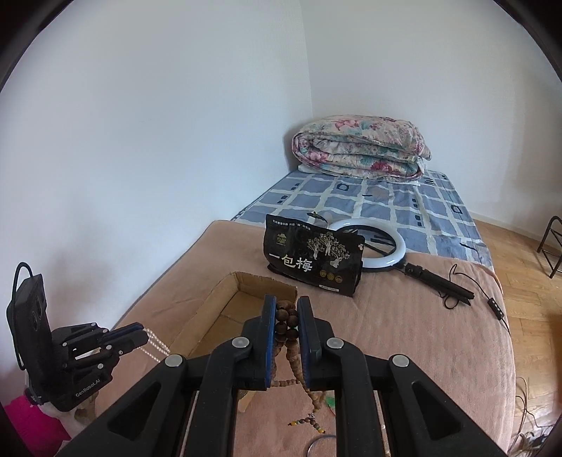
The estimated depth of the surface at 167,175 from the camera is 53.6 cm.
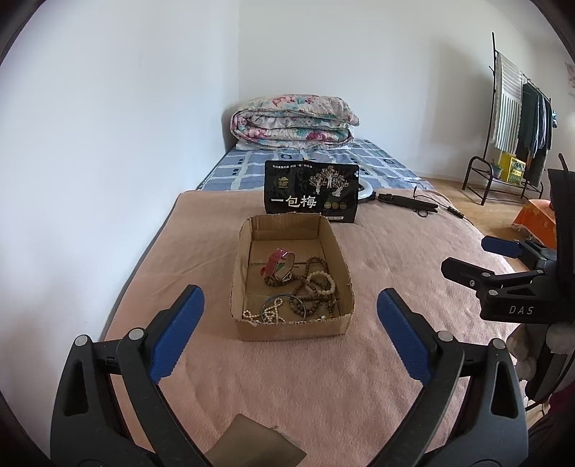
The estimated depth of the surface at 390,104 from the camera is 149.9 cm.
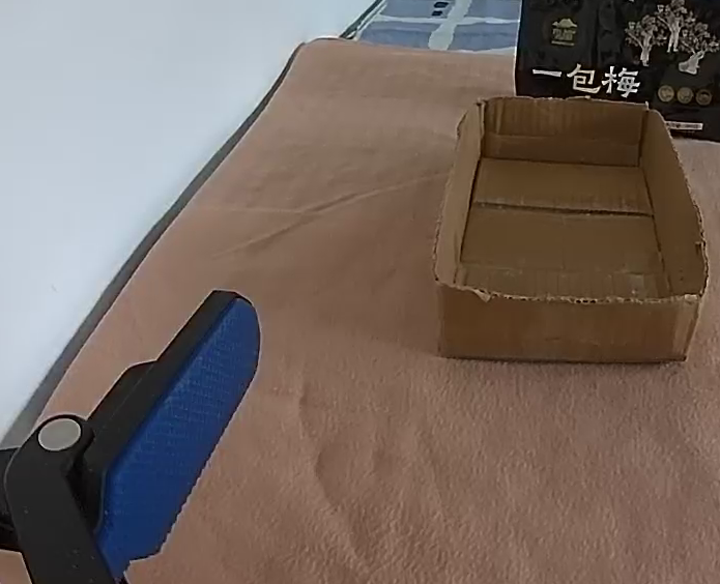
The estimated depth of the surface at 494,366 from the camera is 40.7 cm.
